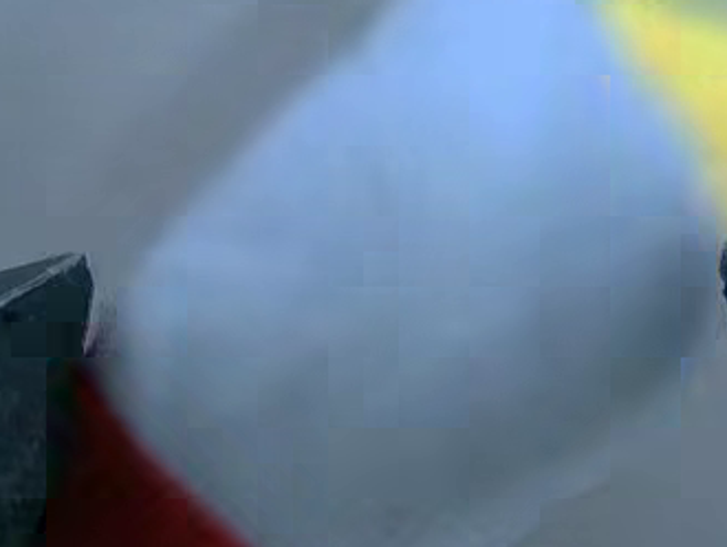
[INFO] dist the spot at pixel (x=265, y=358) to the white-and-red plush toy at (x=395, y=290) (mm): 16
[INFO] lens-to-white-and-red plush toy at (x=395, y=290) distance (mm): 95
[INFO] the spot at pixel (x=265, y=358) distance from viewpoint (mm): 93
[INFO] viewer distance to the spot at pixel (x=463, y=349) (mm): 98
